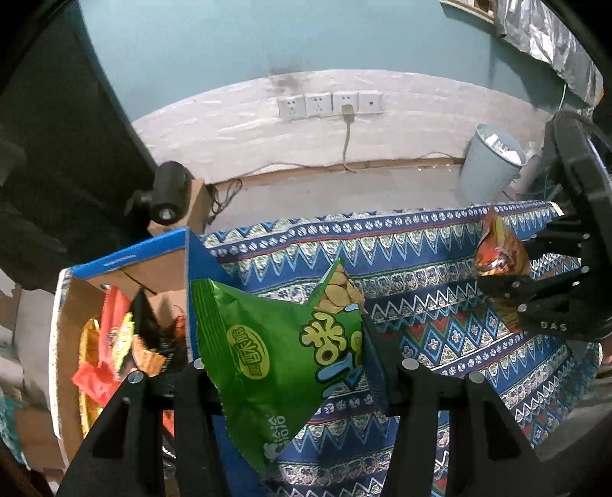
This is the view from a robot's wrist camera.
From the lens, the point at (146, 333) is about 15.5 cm away.
Of the two, the point at (297, 251) and the point at (241, 372), the farther is the point at (297, 251).
The point at (315, 342) and the point at (170, 140) sit about 87.3 cm from each other.
The photo places the point at (170, 140) at a depth of 66.5 cm.
The depth of the point at (110, 200) is 50.8 cm.
The scene depth at the point at (137, 379) is 6.0 cm.
Going straight from the point at (146, 333) to the point at (137, 379) covers 11.9 cm.
